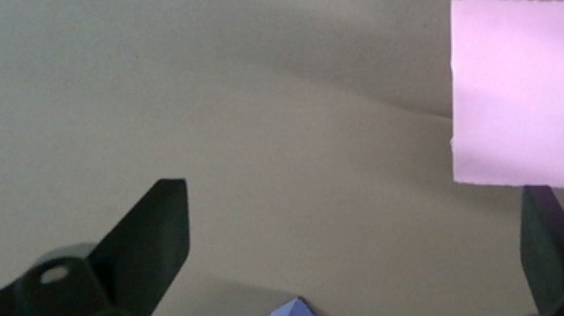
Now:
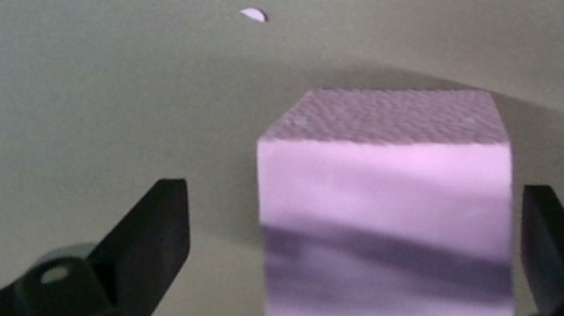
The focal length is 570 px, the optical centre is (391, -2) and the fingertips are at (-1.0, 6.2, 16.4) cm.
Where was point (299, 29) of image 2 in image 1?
out of view
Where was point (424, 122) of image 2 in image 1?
out of view
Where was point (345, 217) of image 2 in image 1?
[517, 56]
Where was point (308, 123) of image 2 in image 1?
out of view
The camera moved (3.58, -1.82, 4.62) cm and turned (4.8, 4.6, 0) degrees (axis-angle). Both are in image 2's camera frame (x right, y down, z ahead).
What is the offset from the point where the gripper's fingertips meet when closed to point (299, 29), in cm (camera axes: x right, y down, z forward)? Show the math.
Same point in image 1: out of view, so can't triangulate
Depth: about 19.2 cm
Right of the camera = (x - centre x) * depth / focal length = (299 - 391) * 19.2 / 570 = -3.1 cm
Down from the camera = (y - centre y) * depth / focal length = (29 - (-2)) * 19.2 / 570 = 1.0 cm
From the fingertips = (right, down, depth) - fingertips = (-3.1, 1.0, 19.2) - (-1.0, 6.2, 16.4) = (-2.1, -5.2, 2.8) cm
Between the fingers? no
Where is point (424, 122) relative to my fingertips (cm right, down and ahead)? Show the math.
Same point in image 1: out of view, so can't triangulate
Depth: about 14.9 cm
Right of the camera = (x - centre x) * depth / focal length = (424 - 391) * 14.9 / 570 = 0.9 cm
Down from the camera = (y - centre y) * depth / focal length = (122 - (-2)) * 14.9 / 570 = 3.2 cm
From the fingertips = (right, down, depth) - fingertips = (0.9, 3.2, 14.9) - (-1.0, 6.2, 16.4) = (1.9, -3.0, -1.5) cm
Between the fingers? no
